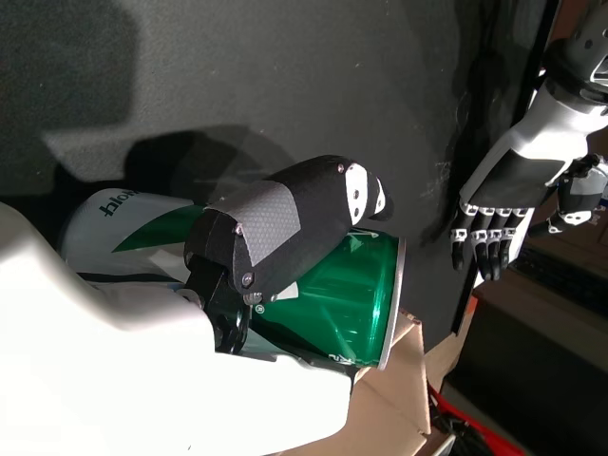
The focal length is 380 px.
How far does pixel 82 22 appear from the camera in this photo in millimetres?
144

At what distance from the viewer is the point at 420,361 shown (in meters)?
0.259

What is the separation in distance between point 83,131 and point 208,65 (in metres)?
0.065

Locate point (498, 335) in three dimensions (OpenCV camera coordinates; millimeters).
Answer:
(1432, 790, 2787)

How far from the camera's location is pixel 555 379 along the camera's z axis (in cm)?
254.9

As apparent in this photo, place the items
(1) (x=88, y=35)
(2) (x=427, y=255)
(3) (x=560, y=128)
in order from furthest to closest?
1. (2) (x=427, y=255)
2. (3) (x=560, y=128)
3. (1) (x=88, y=35)

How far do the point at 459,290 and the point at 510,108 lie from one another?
0.252 meters

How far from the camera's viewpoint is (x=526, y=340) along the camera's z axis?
261.7 cm

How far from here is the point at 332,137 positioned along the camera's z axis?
25.3cm

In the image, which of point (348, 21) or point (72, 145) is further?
point (348, 21)

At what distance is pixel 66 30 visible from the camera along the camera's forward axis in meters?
0.142

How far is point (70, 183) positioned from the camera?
0.166m

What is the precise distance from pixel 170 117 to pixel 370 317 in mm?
134

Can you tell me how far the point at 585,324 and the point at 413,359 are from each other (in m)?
2.397

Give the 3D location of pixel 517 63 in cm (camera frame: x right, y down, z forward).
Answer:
(20.5, -16.3, 36.2)

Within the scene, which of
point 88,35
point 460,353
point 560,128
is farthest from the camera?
point 460,353

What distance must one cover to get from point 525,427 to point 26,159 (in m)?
3.591

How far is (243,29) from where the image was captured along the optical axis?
0.184 m

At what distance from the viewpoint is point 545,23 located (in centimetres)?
36.3

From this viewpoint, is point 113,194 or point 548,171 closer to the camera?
point 113,194

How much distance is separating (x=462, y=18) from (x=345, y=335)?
0.272 meters

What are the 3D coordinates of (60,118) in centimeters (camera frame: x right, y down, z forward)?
(-10.2, -4.6, 15.3)

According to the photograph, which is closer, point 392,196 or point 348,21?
point 348,21
